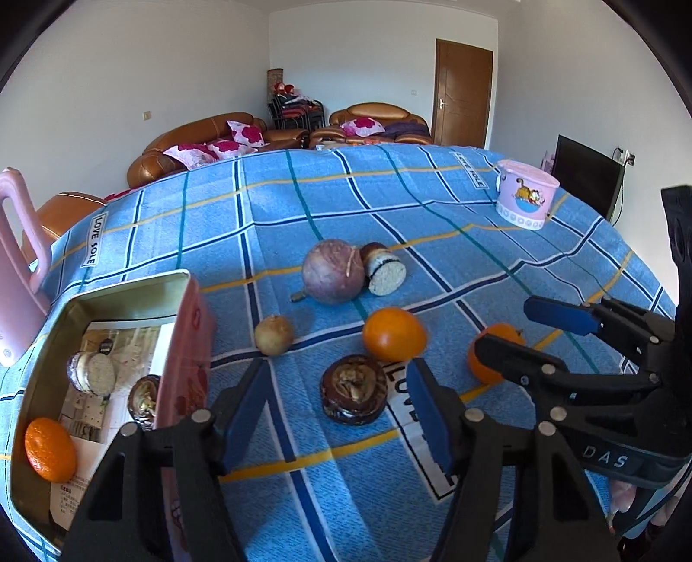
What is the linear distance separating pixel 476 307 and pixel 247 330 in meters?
0.179

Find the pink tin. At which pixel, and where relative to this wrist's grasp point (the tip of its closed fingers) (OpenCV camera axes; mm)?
[190,346], offset (-86, -5, 5)

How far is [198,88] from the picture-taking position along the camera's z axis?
198.8cm

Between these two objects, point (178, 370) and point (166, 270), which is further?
point (166, 270)

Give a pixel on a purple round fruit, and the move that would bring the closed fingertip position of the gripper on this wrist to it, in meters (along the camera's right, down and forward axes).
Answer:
(333,271), offset (-0.003, -0.050, 0.042)

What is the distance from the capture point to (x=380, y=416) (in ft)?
0.445

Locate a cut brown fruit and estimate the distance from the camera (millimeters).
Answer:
(382, 273), 194 millimeters

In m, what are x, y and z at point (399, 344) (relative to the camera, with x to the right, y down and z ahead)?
(0.036, 0.029, 0.150)

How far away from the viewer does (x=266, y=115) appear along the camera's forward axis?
331.7cm

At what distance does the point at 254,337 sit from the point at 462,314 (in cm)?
15.2

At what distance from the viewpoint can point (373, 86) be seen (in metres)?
2.997

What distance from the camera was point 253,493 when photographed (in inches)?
3.97

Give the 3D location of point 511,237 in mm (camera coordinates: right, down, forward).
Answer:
(224, -76, 283)

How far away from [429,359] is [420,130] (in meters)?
3.598

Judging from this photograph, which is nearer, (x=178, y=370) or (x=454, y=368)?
(x=178, y=370)

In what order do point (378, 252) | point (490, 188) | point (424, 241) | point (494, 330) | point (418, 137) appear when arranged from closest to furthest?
point (494, 330), point (378, 252), point (424, 241), point (490, 188), point (418, 137)

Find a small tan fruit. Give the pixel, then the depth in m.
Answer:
(272,334), 0.158 m

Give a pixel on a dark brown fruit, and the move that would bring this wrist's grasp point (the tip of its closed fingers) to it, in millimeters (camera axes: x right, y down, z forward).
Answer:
(354, 394), offset (8, 15, -5)

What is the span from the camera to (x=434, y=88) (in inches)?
111.52

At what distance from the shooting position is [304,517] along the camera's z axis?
0.304 feet

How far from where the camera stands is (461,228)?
0.279 meters

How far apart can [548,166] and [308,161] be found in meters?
2.187
